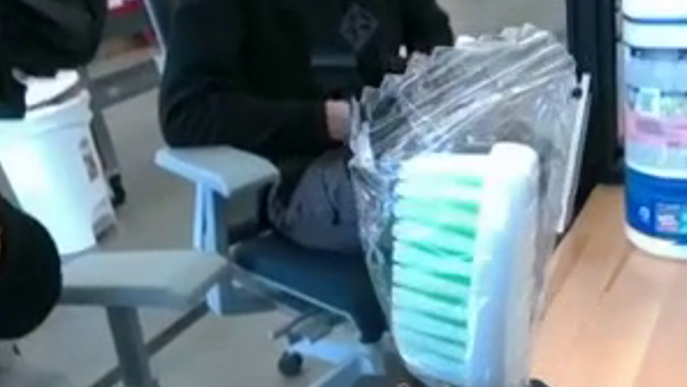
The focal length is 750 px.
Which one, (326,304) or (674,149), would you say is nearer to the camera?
(674,149)

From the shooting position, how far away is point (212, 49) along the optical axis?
1295mm

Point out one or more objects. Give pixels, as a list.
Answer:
- clear wrapper [442, 258]

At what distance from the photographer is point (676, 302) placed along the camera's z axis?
50.5cm

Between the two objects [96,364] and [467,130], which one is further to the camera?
[96,364]

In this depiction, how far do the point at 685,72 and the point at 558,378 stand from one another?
22.8cm

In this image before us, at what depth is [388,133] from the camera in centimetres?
9.8

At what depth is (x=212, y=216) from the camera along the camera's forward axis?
4.744 ft

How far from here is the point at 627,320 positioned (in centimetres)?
49.5

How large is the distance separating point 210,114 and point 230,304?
417mm

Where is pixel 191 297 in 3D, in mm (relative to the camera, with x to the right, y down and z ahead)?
(-160, 113, 815)

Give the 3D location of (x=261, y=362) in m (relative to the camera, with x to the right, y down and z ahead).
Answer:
(-0.228, 0.479, 2.118)

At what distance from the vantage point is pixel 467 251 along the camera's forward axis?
8.3 cm

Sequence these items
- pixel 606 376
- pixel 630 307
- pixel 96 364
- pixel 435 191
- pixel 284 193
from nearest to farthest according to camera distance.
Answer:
pixel 435 191 < pixel 606 376 < pixel 630 307 < pixel 284 193 < pixel 96 364

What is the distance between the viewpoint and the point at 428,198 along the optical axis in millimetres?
86

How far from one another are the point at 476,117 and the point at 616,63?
634mm

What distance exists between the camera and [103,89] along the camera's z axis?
3.97 m

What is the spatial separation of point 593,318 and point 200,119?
2.985 feet
